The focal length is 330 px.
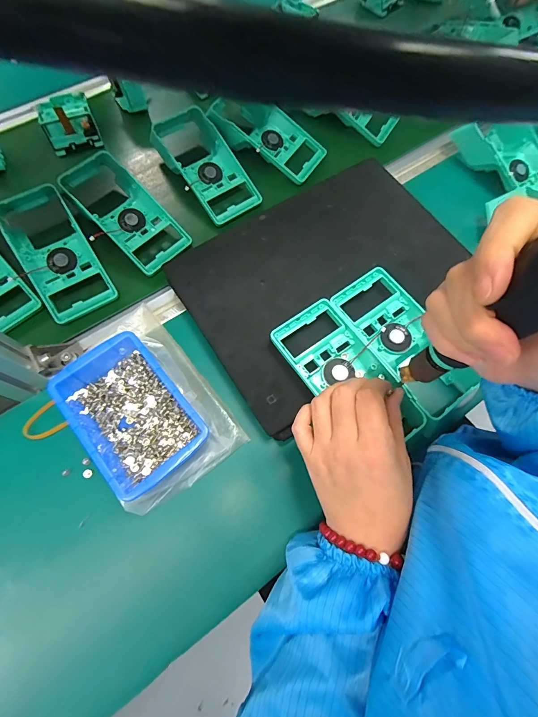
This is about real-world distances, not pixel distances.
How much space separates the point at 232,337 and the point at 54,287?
23.8 cm

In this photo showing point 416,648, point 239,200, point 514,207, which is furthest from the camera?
point 239,200

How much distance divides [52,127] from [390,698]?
71.7cm

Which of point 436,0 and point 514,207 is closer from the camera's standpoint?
point 514,207

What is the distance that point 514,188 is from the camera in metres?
0.46

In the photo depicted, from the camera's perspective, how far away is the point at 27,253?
0.41m

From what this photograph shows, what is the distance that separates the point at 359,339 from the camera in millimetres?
363

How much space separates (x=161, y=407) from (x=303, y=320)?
0.18 meters

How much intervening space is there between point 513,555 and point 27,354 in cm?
44.3

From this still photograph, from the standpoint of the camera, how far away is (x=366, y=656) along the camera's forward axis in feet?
0.74

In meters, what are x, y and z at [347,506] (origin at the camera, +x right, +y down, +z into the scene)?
(0.061, 0.116, 0.259)

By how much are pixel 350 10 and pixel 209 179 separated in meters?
0.56

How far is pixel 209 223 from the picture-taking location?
476 mm

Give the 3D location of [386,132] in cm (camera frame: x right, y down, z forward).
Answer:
(18.6, -36.0, 52.8)

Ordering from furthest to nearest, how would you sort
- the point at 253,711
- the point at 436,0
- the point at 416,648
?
the point at 436,0 > the point at 253,711 > the point at 416,648

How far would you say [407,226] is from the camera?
1.449ft

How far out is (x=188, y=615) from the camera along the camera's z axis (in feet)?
1.07

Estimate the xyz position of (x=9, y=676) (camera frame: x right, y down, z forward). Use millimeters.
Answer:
(-228, 280, 292)

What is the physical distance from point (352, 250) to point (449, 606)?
0.36 metres

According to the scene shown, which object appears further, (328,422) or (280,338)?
(280,338)

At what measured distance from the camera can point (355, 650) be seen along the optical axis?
22.6cm

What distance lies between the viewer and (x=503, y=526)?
0.20 meters

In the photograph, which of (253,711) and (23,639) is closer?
(253,711)
